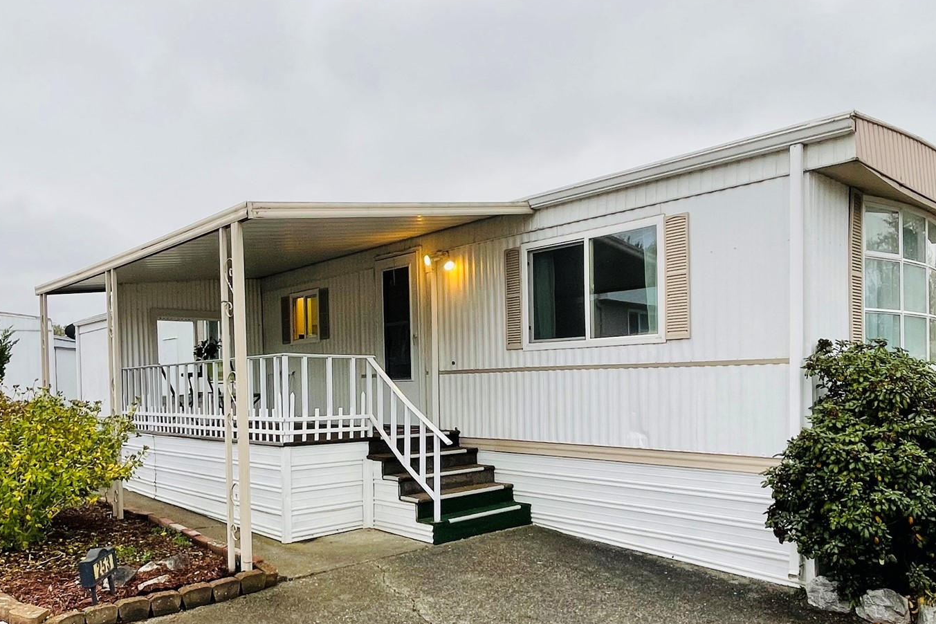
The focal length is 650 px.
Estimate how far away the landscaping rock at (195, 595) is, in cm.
458.6
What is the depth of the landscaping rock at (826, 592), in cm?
451.2
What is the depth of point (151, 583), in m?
4.805
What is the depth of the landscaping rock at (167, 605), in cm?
441.8
